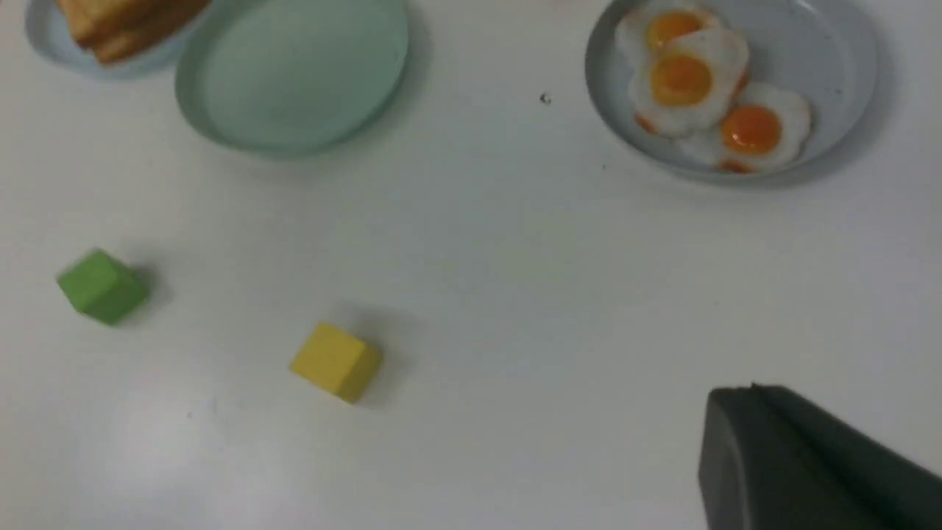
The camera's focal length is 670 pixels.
Relative to the yellow cube at pixel (338,361), the green cube at pixel (103,288) is on the left in the image.
The green cube at pixel (103,288), compared to the plate at pixel (292,63), appears on the left side in the image.
In this shot, the vertical image direction of the plate at pixel (292,63) with respect to the green cube at pixel (103,288) is up.
The vertical direction in the picture that takes the plate at pixel (292,63) to the yellow cube at pixel (338,361) is down.
